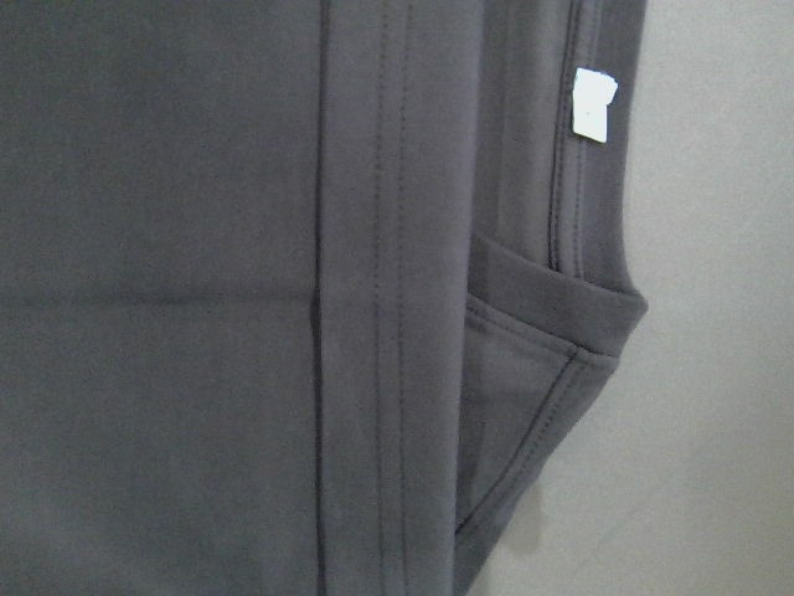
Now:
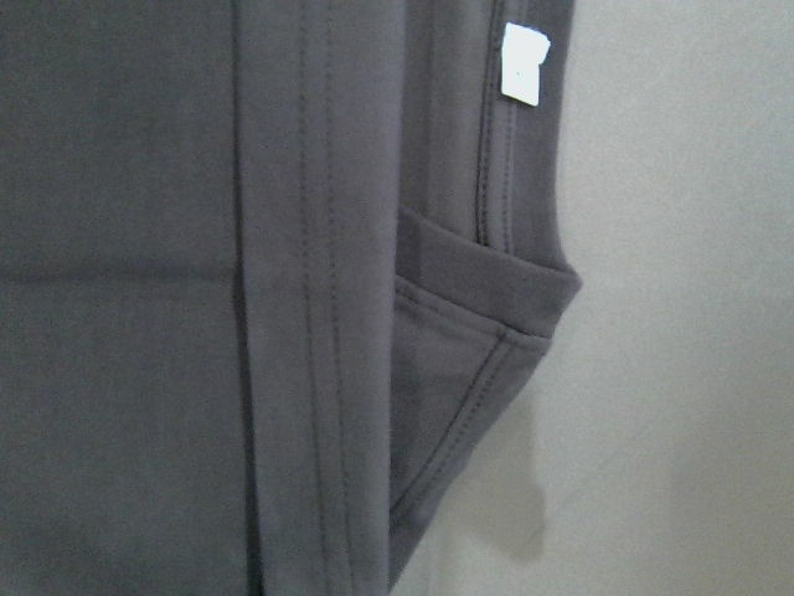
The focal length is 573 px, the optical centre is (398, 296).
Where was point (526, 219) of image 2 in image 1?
[595, 246]
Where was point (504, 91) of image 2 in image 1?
[575, 129]
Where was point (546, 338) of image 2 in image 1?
[614, 357]
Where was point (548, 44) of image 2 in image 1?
[616, 85]
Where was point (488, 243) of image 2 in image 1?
[559, 269]
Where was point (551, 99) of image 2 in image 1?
[618, 136]
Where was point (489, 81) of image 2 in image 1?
[561, 120]
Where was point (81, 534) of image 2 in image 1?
[198, 528]
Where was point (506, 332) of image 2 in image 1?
[577, 351]
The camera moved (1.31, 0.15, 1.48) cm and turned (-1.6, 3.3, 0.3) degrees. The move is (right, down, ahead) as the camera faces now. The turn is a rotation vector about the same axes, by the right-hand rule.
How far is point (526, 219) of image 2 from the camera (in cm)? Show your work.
Same point in image 1: (595, 246)
Lens distortion: small
Without the rotation = (595, 246) rotated by (1.6, -3.3, -0.3) degrees = (559, 230)
Parallax in x = 559 - 526 = 33 px
Pixels from centre = 559 - 398 = 161 px
Depth = (focal length * move right - pixels from centre * move ahead) / parallax = (573 * 1.31 - 161 * 1.48) / 33 = (750.63 - 238.28) / 33 = 512.35 / 33 = 15.5 cm
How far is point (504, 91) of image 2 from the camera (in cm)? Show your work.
Same point in image 1: (575, 129)
Lens distortion: small
Without the rotation = (575, 129) rotated by (1.6, -3.3, -0.3) degrees = (540, 113)
Parallax in x = 540 - 504 = 36 px
Pixels from centre = 540 - 398 = 142 px
Depth = (focal length * move right - pixels from centre * move ahead) / parallax = (573 * 1.31 - 142 * 1.48) / 36 = (750.63 - 210.16) / 36 = 540.47 / 36 = 15.0 cm
